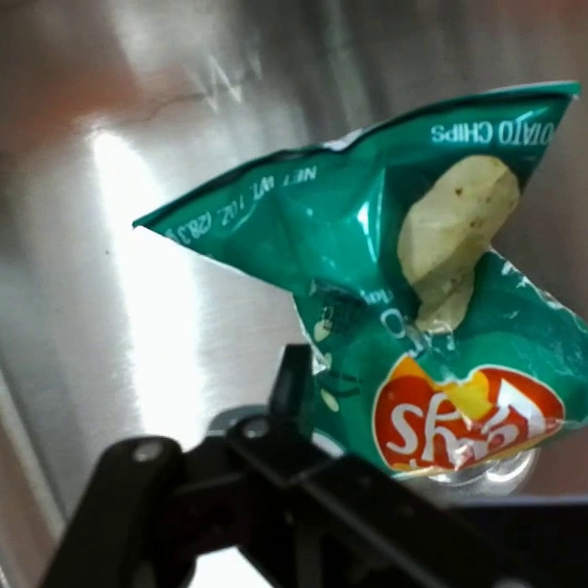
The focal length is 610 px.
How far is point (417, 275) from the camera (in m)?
0.155
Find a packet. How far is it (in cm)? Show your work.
Location: (462, 367)
Endpoints: (350, 134), (452, 470)
Span in pixels = √((452 − 350)² + (470 − 134)²) = 351 px
Real span ≈ 9.8 cm
Depth = focal length × real span ÷ span in pixels = 610 × 9.8 ÷ 351 = 17.0 cm
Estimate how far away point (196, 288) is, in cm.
22.4
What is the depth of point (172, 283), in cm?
22.3
